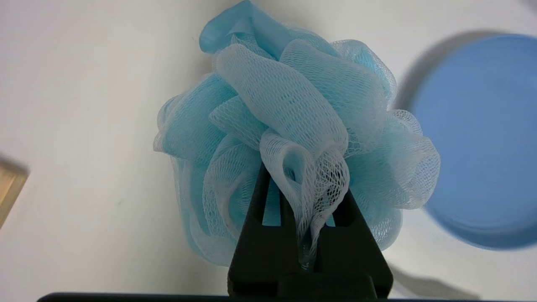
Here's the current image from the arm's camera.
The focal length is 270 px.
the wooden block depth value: 24.4 cm.
